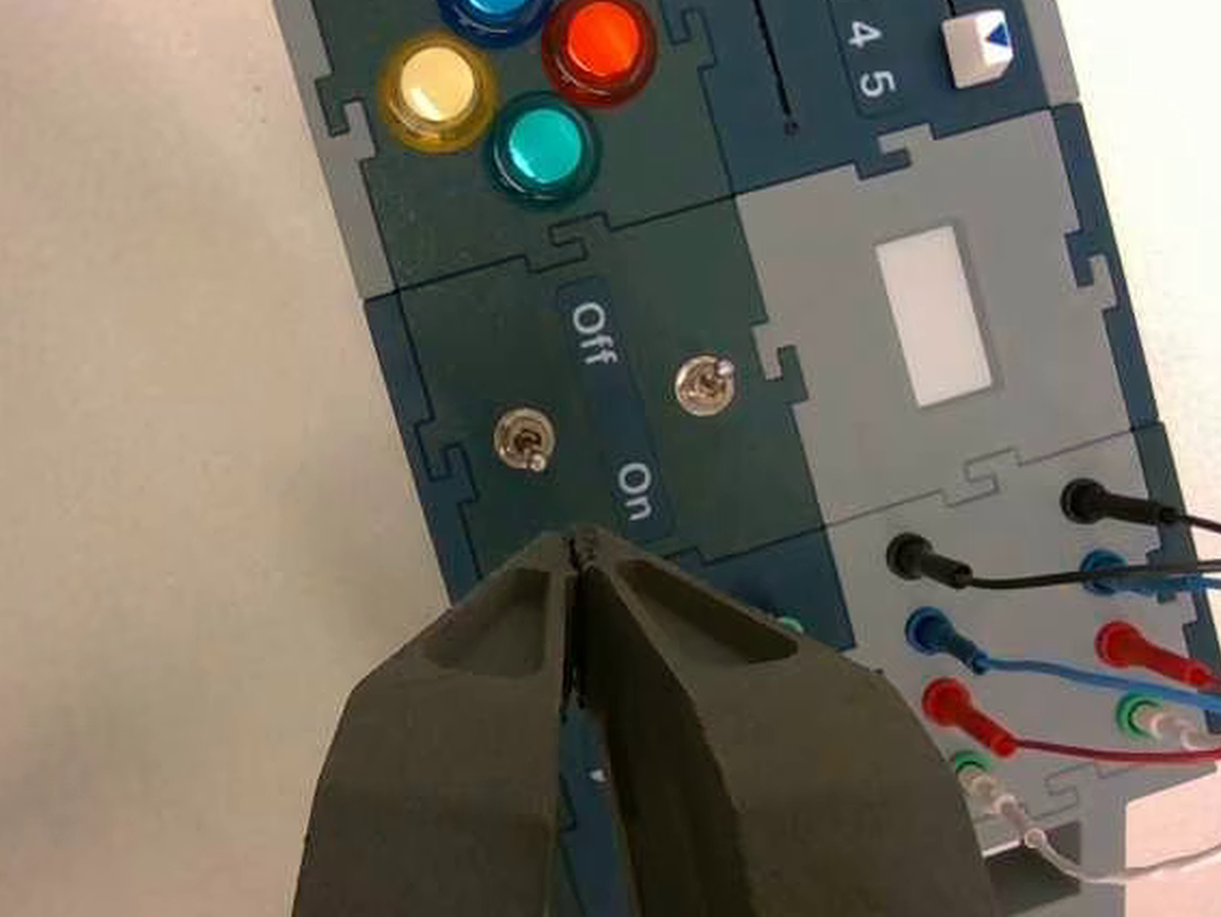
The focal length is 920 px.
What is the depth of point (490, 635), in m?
0.10
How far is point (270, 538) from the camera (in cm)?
33.6
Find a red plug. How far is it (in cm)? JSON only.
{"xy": [945, 702], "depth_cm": 26.3}
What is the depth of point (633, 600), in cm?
10.6
